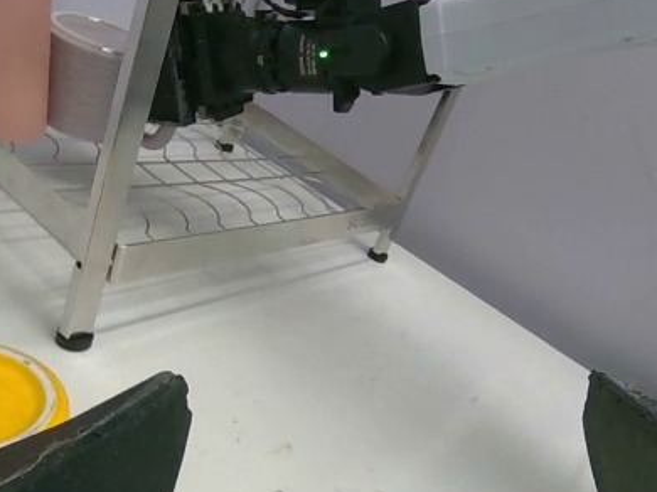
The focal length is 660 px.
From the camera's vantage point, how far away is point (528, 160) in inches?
30.04

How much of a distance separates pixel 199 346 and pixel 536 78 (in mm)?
485

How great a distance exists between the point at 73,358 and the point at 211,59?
255 mm

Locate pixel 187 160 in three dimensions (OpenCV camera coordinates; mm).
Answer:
(-163, -98, 802)

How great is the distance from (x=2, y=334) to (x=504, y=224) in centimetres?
55.4

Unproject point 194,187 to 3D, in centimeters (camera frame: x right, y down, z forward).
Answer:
(-14.5, -6.2, 74.9)

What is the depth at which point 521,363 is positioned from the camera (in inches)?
26.42

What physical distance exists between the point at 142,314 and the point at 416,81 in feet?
0.88

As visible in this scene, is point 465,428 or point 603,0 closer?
point 603,0

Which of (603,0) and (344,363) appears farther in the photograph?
(344,363)

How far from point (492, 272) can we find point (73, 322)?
517 millimetres

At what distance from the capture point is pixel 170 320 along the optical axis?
521mm

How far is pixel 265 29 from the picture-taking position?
0.53 meters

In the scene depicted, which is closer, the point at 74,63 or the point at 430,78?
the point at 430,78

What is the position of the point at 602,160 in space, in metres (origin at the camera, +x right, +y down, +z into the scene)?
(0.303, -0.095, 0.717)

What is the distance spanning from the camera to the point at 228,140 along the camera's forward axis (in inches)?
35.16

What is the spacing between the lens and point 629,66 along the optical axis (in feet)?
2.26

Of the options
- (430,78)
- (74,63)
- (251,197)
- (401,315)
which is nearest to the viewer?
(430,78)

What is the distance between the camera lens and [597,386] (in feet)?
0.44

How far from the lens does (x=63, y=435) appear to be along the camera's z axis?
105 mm

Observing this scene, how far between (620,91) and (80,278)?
1.869 ft

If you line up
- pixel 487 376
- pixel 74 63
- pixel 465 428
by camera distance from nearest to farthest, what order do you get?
pixel 465 428
pixel 74 63
pixel 487 376

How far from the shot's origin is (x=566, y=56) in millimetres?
411
